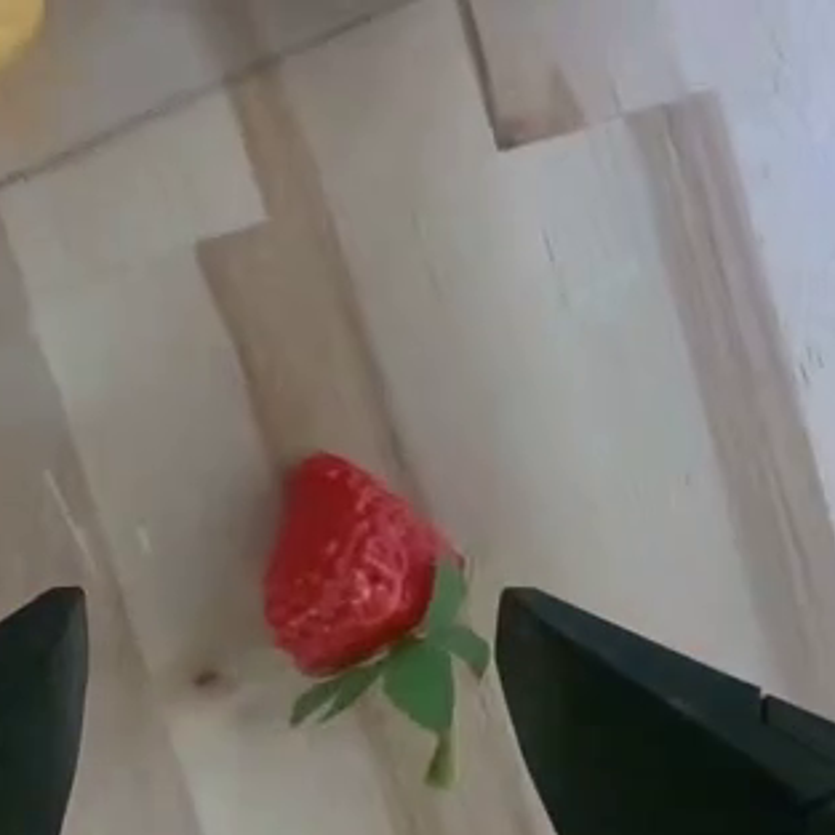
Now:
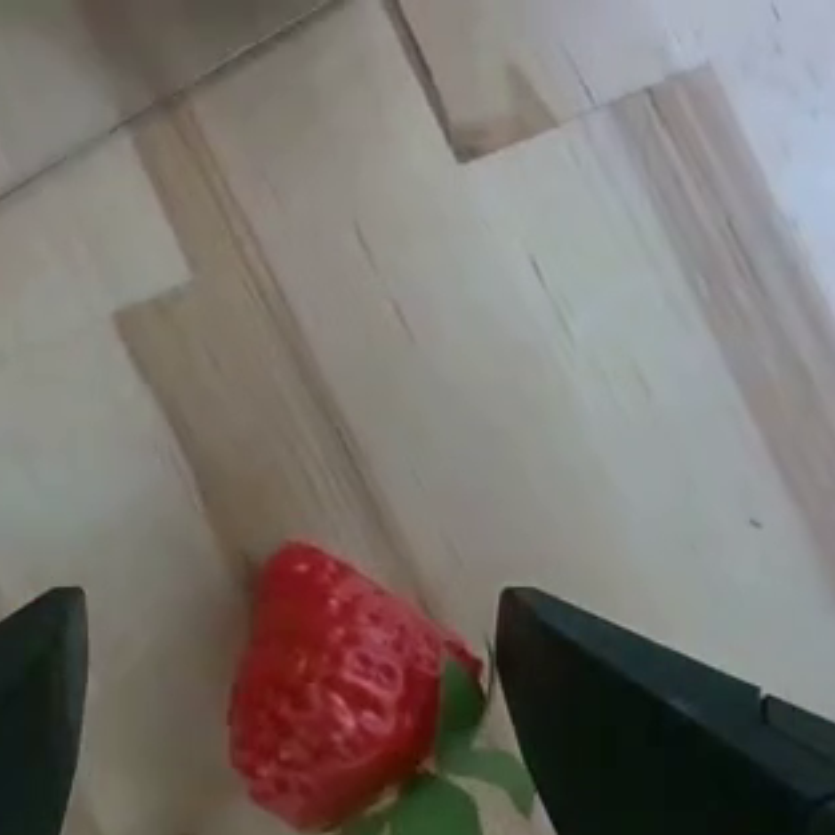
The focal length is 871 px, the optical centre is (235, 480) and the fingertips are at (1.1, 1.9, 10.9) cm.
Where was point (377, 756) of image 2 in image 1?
[383, 619]
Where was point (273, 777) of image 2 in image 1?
[300, 627]
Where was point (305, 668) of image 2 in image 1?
[335, 549]
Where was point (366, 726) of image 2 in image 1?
[378, 596]
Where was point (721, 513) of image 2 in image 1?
[662, 469]
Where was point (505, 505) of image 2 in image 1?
[493, 440]
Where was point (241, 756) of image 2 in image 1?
[275, 610]
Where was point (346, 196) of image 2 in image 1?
[401, 167]
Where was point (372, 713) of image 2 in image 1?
[383, 586]
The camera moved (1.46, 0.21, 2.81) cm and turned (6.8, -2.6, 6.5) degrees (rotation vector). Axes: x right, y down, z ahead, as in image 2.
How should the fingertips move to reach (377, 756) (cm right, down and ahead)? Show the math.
Same point in image 1: (383, 619)
Lens distortion: small
Without the rotation = (383, 619) rotated by (-6.8, 2.6, -6.5) degrees = (450, 708)
Disparity in x = 450 − 377 = 73 px
Pixels from centre = 450 − 235 = 215 px
Depth = (focal length × move right − pixels from centre × move ahead) ÷ disparity = (871 × 1.46 − 215 × 2.81) ÷ 73 = (1271.66 − 604.15) ÷ 73 = 667.51 ÷ 73 = 9.1 cm
Right of the camera = (x − centre x) × depth ÷ focal length = (377 − 235) × 9.1 ÷ 871 = 1.5 cm
Down from the camera = (y − centre y) × depth ÷ focal length = (756 − 480) × 9.1 ÷ 871 = 2.9 cm
From the fingertips = (right, down, depth) − fingertips = (1.5, 2.9, 9.1) − (1.1, 1.9, 10.9) = (0.4, 1.0, -1.8) cm
Between the fingers? yes
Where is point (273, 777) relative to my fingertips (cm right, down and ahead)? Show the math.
Same point in image 1: (300, 627)
Lens distortion: small
Without the rotation = (300, 627) rotated by (-6.8, 2.6, -6.5) degrees = (365, 726)
Disparity in x = 365 − 273 = 92 px
Pixels from centre = 365 − 235 = 130 px
Depth = (focal length × move right − pixels from centre × move ahead) ÷ disparity = (871 × 1.46 − 130 × 2.81) ÷ 92 = (1271.66 − 365.3) ÷ 92 = 906.36 ÷ 92 = 9.9 cm
Right of the camera = (x − centre x) × depth ÷ focal length = (273 − 235) × 9.9 ÷ 871 = 0.4 cm
Down from the camera = (y − centre y) × depth ÷ focal length = (777 − 480) × 9.9 ÷ 871 = 3.4 cm
From the fingertips = (right, down, depth) − fingertips = (0.4, 3.4, 9.9) − (1.1, 1.9, 10.9) = (-0.7, 1.5, -1.0) cm
Between the fingers? maybe
